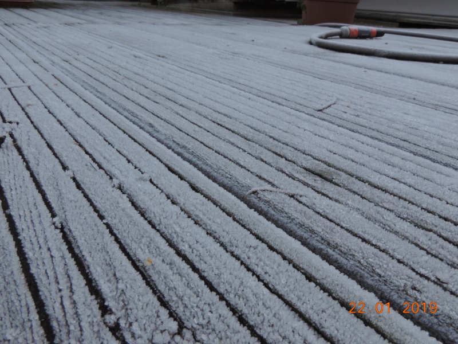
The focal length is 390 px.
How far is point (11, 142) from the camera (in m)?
0.442
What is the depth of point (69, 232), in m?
0.347
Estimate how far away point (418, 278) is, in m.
0.323
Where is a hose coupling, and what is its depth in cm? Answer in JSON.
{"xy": [360, 32], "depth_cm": 108.1}
